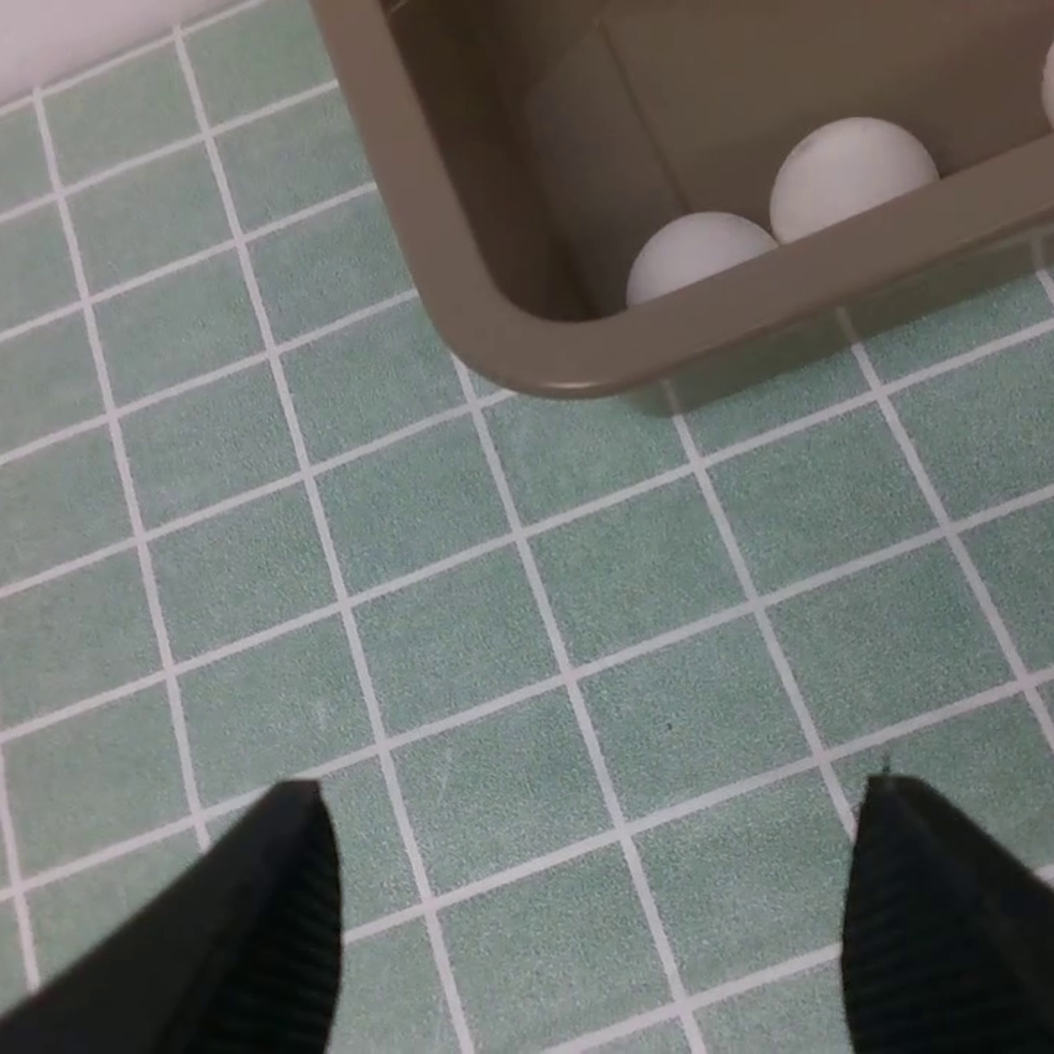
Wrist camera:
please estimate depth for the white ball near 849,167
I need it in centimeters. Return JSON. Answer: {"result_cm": 29.9}
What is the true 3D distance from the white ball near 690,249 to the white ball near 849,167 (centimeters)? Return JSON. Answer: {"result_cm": 4.1}
